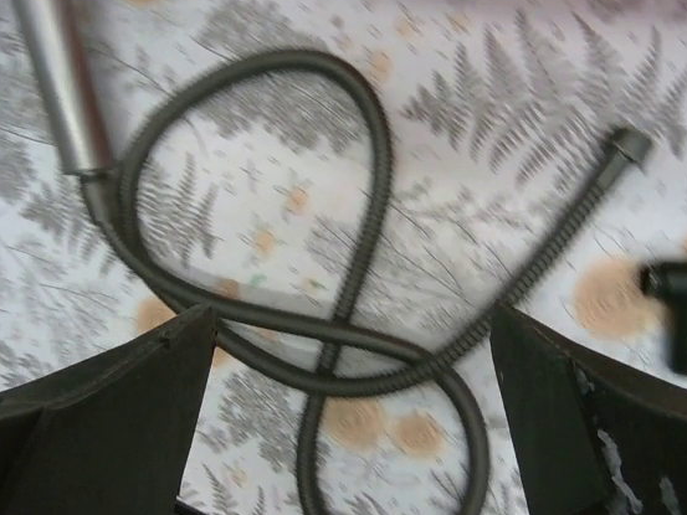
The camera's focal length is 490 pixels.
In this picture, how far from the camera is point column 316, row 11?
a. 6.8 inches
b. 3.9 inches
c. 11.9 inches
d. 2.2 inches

c

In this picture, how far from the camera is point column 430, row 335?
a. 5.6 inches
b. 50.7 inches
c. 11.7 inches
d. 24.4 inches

c

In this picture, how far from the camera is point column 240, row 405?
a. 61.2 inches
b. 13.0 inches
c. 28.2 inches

b

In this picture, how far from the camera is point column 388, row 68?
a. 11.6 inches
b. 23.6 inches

a

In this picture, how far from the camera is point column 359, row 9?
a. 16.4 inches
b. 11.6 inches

b

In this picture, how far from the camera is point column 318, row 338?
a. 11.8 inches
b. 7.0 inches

a

